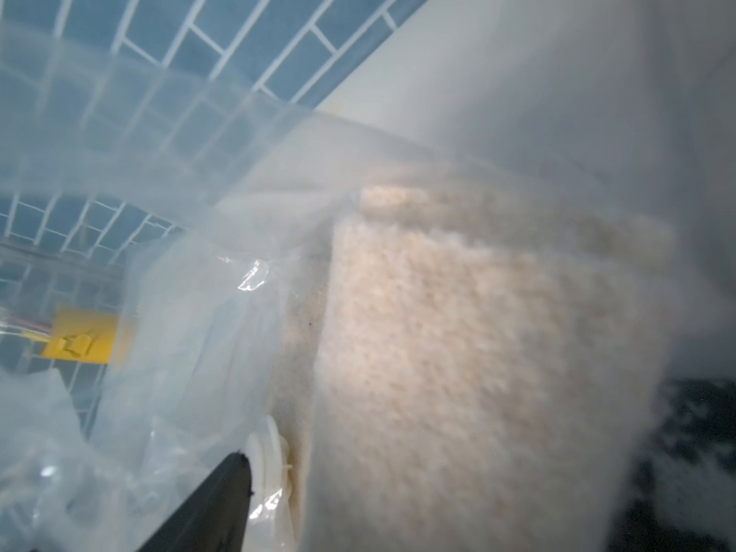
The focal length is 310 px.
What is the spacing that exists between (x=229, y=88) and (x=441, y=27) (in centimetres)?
25.9

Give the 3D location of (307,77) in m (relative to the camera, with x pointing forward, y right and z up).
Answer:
(0.381, -0.074, 0.223)

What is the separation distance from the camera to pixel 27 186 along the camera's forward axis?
49.6 centimetres

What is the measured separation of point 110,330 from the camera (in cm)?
55.7

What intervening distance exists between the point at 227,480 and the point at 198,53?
42.2 centimetres

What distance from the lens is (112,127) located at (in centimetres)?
40.3

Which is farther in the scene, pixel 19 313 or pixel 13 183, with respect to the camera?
pixel 19 313

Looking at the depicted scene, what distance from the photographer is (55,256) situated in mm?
630

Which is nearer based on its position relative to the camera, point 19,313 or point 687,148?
point 687,148

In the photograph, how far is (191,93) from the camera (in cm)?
38.3

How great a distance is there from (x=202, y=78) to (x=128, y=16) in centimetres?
7.7

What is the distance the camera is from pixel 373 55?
0.333 m

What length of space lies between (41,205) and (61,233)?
78 millimetres

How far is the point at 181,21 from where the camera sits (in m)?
0.322

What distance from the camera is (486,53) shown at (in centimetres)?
23.2

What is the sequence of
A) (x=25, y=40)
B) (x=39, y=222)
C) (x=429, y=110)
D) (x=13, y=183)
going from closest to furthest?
(x=429, y=110)
(x=25, y=40)
(x=13, y=183)
(x=39, y=222)

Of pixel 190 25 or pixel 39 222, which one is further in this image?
pixel 39 222

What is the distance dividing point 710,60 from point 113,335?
30.54 inches

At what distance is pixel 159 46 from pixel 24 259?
559mm

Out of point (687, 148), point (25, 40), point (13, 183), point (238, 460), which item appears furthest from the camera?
point (13, 183)

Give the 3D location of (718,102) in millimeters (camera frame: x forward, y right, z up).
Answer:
(140, 149, 69)

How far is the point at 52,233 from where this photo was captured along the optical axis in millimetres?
594

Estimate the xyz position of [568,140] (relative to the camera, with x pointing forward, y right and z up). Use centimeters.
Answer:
(17.3, 10.8, 6.8)
